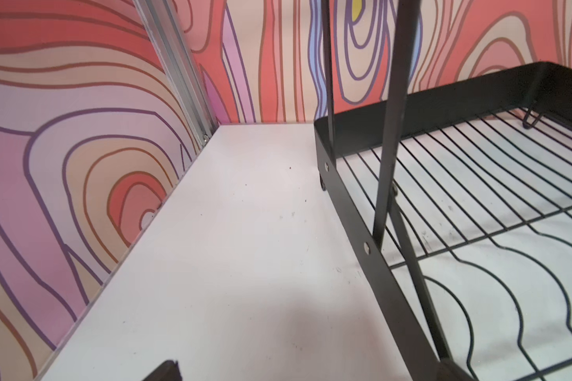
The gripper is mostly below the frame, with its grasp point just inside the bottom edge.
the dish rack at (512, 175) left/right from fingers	right by 20 cm
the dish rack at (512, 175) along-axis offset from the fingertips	18 cm
